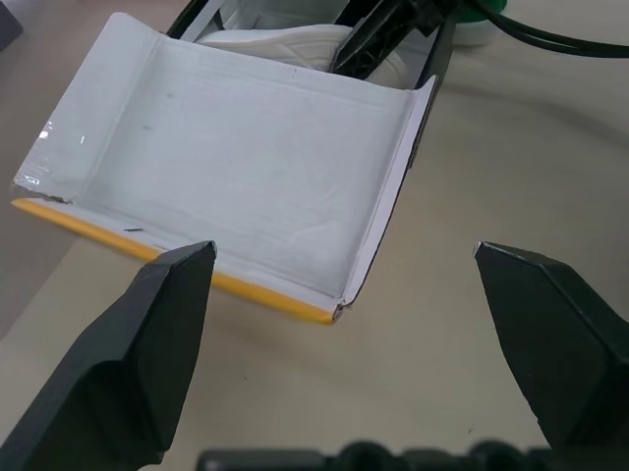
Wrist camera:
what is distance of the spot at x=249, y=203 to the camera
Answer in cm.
approx. 21.0 cm
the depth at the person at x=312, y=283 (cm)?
I can't tell, because I don't see any person.
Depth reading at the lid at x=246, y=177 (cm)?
approx. 21.6 cm
